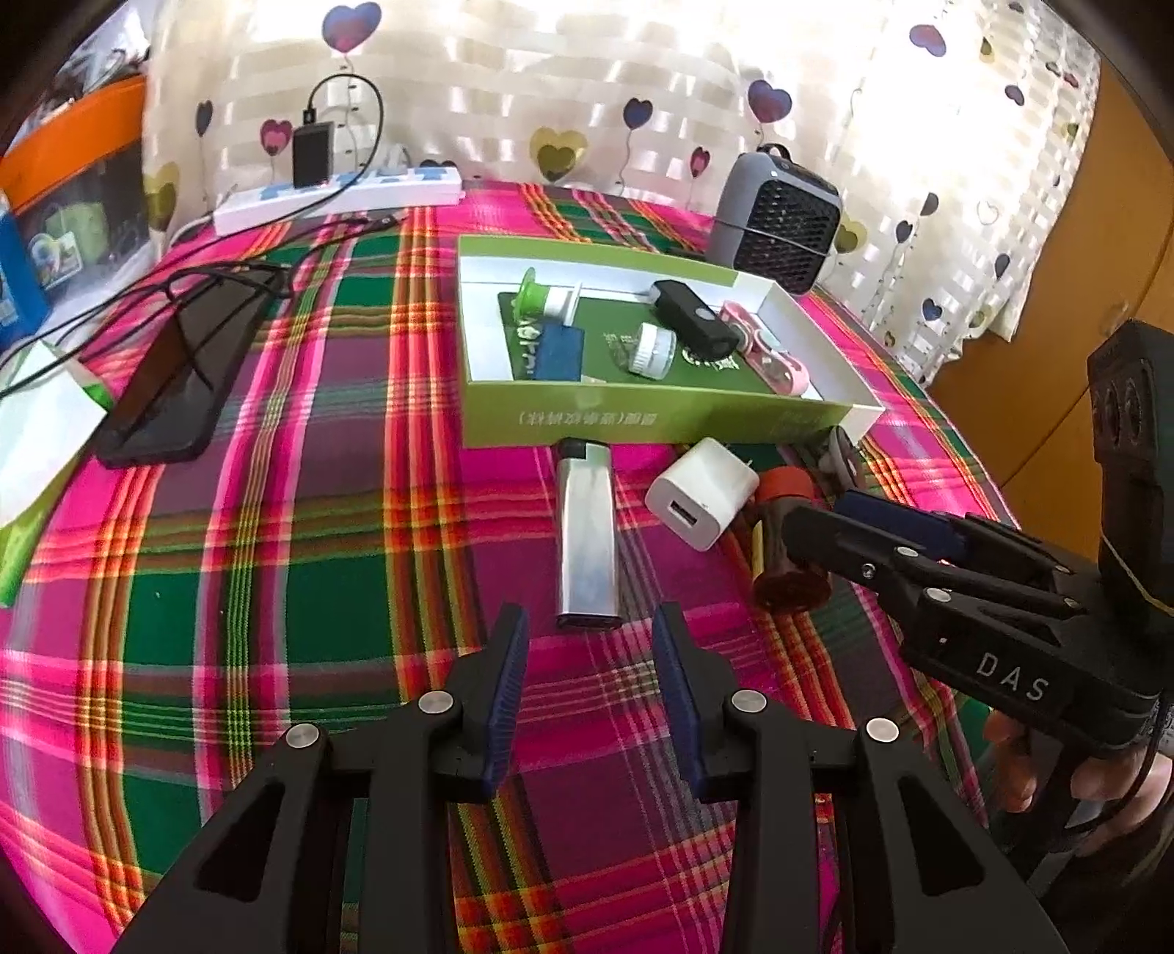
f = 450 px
Question: Along the camera's depth axis, is the white power strip closer or farther than the silver lighter?
1: closer
2: farther
Answer: 2

Question: Taking the grey fan heater as the fixed target, in which direction, right or left, must the silver lighter travel within the frame?
1: left
2: right
Answer: 2

Question: Relative to the grey fan heater, tell me if the white power strip is right or left in the image.
1: left
2: right
Answer: 1

Question: Is the white charger wider than 7.5 cm in width?
1: Yes
2: No
Answer: 2

Question: Does the silver lighter measure wider than 1 cm?
1: No
2: Yes
Answer: 2

